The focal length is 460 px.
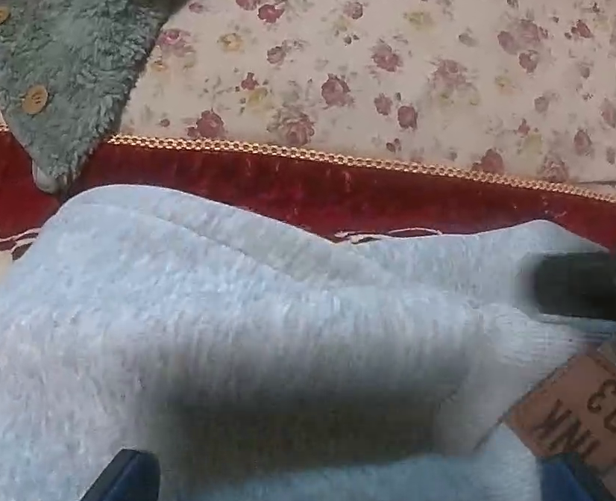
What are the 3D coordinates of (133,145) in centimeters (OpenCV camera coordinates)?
(-15.2, -9.4, 37.4)

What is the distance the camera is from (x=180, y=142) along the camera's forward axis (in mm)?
382

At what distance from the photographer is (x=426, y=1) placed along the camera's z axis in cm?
39.6

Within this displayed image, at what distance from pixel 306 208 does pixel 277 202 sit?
0.025m

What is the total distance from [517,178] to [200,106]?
0.990 ft

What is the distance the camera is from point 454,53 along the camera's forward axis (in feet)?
1.313

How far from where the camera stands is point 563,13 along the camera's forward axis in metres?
0.409

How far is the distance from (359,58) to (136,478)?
387mm

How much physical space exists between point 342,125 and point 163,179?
0.160 metres

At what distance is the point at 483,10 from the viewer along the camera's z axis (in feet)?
1.314

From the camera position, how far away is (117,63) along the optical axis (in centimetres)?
35.2

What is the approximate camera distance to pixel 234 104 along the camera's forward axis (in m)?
0.386

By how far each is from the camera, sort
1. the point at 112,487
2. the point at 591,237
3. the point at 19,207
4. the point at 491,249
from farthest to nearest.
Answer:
the point at 591,237
the point at 19,207
the point at 491,249
the point at 112,487

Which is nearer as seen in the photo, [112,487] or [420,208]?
[112,487]

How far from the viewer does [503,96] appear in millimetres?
405

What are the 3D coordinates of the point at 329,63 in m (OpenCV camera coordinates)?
(0.016, -0.169, 0.391)

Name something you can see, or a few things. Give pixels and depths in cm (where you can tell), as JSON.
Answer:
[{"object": "floral cushion", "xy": [465, 5], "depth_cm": 39.9}, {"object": "light blue fleece pants", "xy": [219, 386]}]
